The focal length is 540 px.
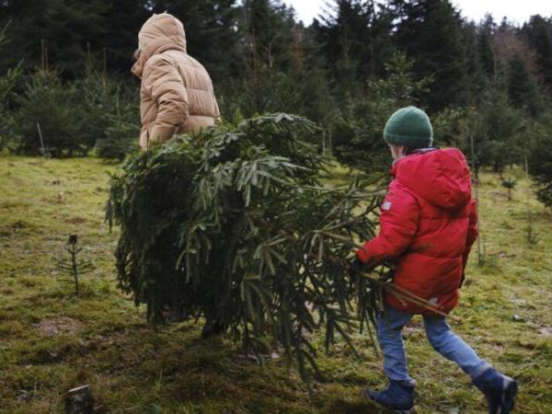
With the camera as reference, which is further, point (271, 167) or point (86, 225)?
point (86, 225)

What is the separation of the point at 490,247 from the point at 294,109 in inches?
209

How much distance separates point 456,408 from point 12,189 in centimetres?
870

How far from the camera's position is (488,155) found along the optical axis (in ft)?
56.0

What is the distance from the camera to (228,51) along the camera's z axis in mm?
30311

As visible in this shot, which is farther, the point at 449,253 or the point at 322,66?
the point at 322,66

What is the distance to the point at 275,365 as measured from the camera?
3.86 m

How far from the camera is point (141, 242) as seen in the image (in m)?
3.49

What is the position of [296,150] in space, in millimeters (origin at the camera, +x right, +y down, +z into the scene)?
(144, -394, 3776)

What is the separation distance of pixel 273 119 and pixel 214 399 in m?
1.76

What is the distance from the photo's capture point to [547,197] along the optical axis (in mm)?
10959

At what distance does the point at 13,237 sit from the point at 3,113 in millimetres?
8807

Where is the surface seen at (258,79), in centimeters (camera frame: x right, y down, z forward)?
(-41, -288, 1225)

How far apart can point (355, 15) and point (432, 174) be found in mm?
32378

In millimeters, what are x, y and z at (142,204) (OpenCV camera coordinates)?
(-828, -14, 3346)

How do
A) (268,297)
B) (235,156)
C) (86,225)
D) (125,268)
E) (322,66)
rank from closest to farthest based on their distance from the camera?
(268,297), (235,156), (125,268), (86,225), (322,66)

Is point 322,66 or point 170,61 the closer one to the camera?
point 170,61

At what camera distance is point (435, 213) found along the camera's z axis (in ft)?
9.64

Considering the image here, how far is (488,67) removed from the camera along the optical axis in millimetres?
48630

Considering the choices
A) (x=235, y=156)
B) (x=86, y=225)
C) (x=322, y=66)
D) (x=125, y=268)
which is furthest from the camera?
(x=322, y=66)

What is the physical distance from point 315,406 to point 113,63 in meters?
26.8

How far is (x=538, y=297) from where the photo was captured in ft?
20.1

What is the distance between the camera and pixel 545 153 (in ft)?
35.7
